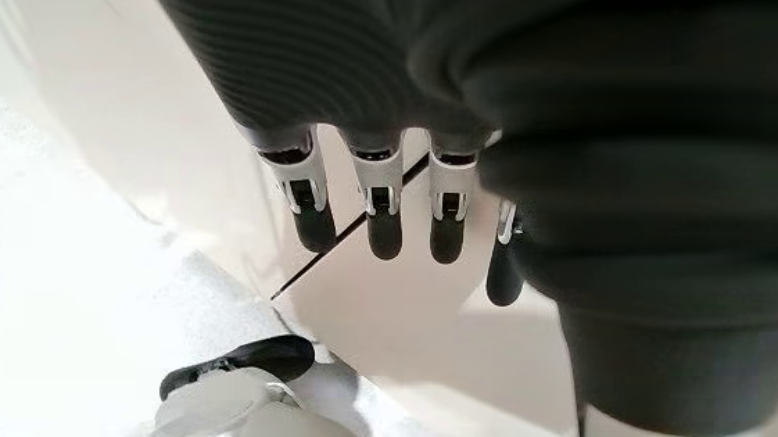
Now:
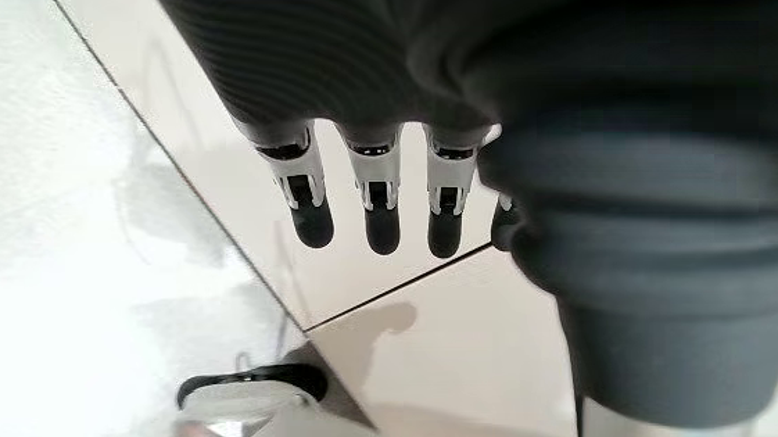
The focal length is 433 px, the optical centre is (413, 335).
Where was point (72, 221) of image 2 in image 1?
[6, 248]
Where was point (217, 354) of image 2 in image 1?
[200, 348]
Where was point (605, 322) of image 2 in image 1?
on the gripper
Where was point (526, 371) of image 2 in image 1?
[499, 337]
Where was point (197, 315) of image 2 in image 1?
[167, 315]
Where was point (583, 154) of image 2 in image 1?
on the gripper
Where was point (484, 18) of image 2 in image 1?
on the gripper
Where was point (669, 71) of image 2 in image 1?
on the gripper
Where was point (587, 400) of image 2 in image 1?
on the gripper
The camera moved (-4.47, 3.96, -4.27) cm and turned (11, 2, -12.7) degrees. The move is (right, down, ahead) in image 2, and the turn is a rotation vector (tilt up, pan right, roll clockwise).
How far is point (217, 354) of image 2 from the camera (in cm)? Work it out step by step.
Match in image 1: (200, 348)
Lens distortion: small
Without the rotation = (200, 348) rotated by (-11, -2, 12.7) degrees = (171, 382)
Parallax in x = 171 - 217 = -46 px
Pixels from centre = 171 - 413 = -242 px
Depth = (focal length × move right - pixels from centre × move ahead) / parallax = (433 × (-4.47) - (-242) × (-4.27)) / (-46) = (-1935.51 - 1033.34) / (-46) = -2968.85 / (-46) = 64.5 cm
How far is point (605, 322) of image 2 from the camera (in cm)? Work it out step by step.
Match in image 1: it moves with the camera, so can't triangulate
Depth by eye ≈ 6.9 cm
